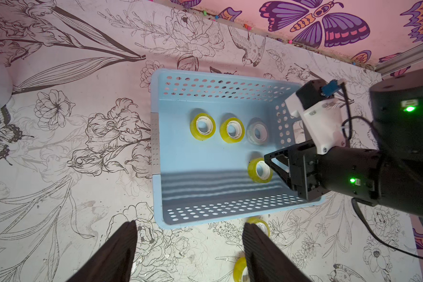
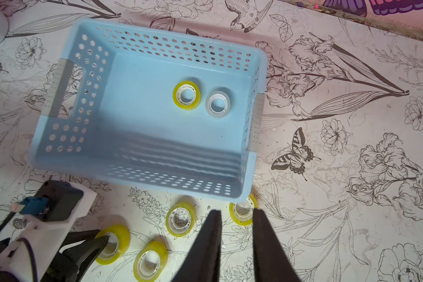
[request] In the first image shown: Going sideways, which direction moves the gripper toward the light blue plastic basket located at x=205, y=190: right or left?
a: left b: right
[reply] b
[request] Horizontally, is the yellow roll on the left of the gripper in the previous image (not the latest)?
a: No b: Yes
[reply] a
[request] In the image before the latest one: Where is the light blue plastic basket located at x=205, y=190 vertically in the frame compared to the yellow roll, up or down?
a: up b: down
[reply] b
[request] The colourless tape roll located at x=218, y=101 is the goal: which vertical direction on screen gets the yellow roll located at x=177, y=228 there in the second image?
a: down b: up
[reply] b
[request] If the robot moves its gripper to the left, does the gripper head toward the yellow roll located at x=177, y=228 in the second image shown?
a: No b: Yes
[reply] b
